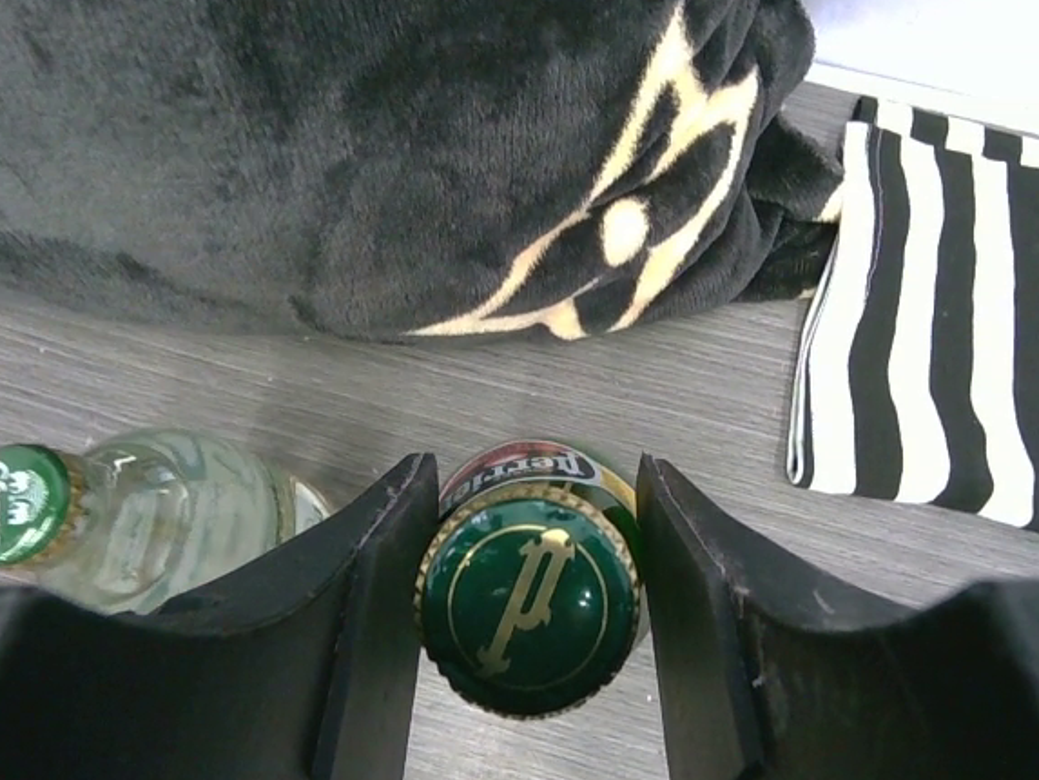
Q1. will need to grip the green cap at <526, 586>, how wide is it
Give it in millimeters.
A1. 38 mm.

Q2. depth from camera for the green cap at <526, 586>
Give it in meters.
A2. 0.12 m.

